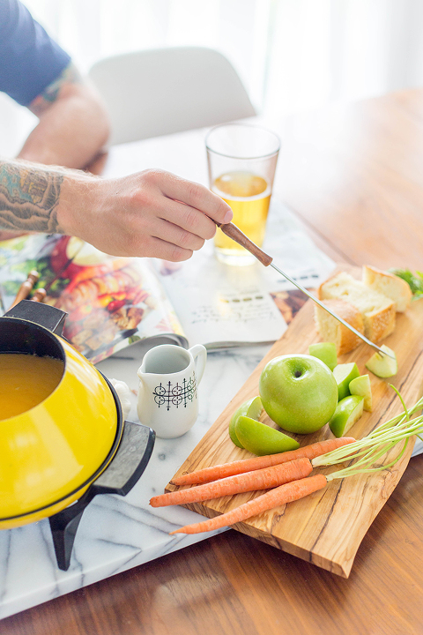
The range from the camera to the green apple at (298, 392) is 63.4 cm.
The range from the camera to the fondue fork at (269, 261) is 67.0 cm.
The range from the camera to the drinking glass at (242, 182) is 87.0 cm.
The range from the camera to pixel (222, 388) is 73.0 cm.
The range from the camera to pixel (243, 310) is 82.6 cm.
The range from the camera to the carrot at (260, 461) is 63.0 cm.
